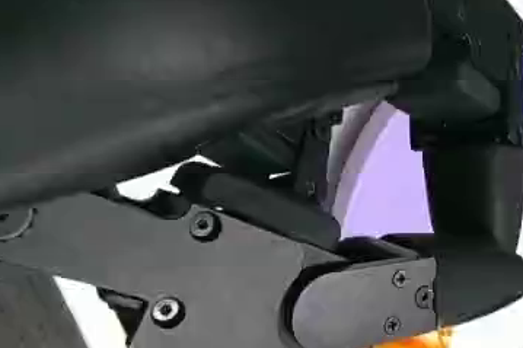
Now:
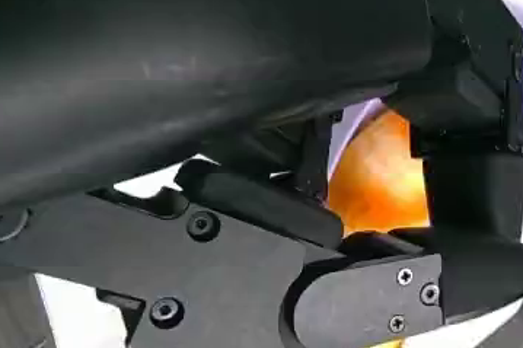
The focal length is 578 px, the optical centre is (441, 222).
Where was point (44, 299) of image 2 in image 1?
out of view
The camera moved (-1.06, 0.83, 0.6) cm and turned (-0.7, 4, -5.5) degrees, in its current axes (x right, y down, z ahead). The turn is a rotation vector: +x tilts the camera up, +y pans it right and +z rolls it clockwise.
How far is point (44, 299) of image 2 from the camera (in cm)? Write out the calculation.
Same point in image 1: out of view, so can't triangulate
Depth by eye ≈ 23.7 cm
